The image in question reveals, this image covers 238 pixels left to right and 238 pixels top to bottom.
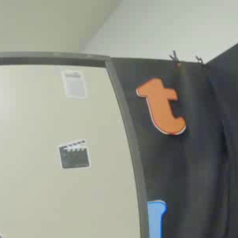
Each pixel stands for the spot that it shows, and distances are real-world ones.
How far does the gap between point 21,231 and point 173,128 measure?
813 mm

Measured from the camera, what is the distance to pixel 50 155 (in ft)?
1.068

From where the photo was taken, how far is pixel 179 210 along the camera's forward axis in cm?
89.9

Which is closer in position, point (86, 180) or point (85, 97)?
point (86, 180)

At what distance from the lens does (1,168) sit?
288mm

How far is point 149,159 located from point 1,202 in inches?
28.89

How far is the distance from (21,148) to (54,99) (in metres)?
0.105

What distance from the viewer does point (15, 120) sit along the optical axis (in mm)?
333

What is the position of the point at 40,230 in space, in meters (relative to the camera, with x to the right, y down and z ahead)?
(-0.086, 0.151, 0.268)

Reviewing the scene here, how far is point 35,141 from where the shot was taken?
328mm

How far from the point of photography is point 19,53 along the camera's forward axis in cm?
40.6

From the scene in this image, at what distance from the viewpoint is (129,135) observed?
0.400 m

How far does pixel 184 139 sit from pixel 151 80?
0.308 metres

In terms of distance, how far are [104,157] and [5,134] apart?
14.1cm

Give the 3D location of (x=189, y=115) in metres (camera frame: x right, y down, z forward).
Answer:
(0.296, -0.031, 1.045)

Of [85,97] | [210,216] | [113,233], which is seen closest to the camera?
[113,233]

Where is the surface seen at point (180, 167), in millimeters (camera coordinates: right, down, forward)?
(244, 188, 960)

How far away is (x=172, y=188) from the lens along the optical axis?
3.035ft

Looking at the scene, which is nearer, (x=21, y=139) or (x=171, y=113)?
(x=21, y=139)

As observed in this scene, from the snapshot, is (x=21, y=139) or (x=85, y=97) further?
(x=85, y=97)

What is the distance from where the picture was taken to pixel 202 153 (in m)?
0.980

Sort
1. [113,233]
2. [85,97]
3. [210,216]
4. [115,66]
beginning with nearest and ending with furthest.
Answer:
[113,233] < [85,97] < [210,216] < [115,66]

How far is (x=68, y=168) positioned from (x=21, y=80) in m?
0.172
